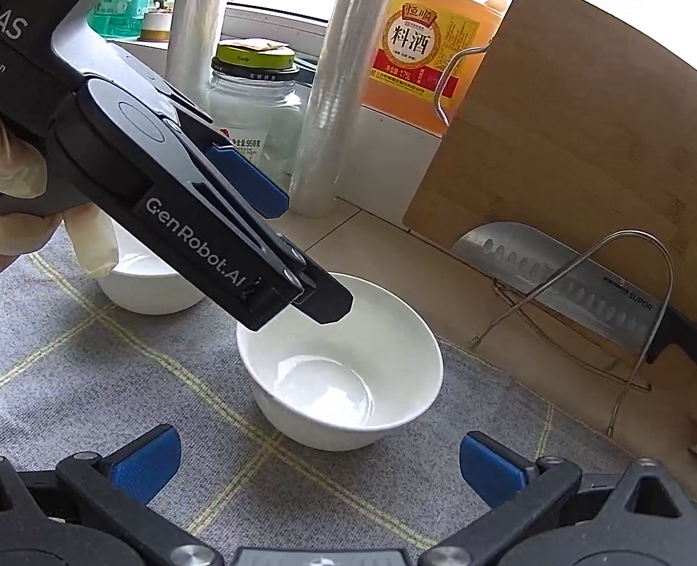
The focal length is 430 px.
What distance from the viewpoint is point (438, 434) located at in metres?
0.255

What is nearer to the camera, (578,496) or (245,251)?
(578,496)

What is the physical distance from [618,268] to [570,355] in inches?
4.57

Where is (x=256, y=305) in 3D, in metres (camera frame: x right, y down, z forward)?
(-0.027, 0.007, 0.128)

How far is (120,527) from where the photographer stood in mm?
55

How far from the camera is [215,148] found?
0.633 ft

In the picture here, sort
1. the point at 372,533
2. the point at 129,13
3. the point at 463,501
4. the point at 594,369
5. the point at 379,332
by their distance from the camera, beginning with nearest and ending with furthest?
the point at 372,533 → the point at 463,501 → the point at 379,332 → the point at 594,369 → the point at 129,13

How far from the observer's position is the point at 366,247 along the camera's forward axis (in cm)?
40.7

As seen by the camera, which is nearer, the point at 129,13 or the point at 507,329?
the point at 507,329

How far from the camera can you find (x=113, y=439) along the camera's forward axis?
19.3 cm

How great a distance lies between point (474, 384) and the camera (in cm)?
29.9

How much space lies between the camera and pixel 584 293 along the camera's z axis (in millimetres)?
289

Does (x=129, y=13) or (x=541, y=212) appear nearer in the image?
(x=541, y=212)

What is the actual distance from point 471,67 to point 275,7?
349 millimetres

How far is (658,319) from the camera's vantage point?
260mm

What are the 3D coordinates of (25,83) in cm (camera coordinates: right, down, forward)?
(-9.2, -6.3, 9.2)

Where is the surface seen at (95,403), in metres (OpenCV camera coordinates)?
(-0.141, 0.065, 0.205)

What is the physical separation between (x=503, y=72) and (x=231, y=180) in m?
0.231

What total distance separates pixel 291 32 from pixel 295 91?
20.5cm

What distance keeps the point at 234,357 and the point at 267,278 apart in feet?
0.477

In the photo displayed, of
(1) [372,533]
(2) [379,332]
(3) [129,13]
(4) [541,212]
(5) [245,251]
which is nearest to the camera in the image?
(5) [245,251]

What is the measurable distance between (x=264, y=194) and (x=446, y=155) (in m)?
0.167

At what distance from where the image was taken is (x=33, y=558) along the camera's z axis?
0.039 meters
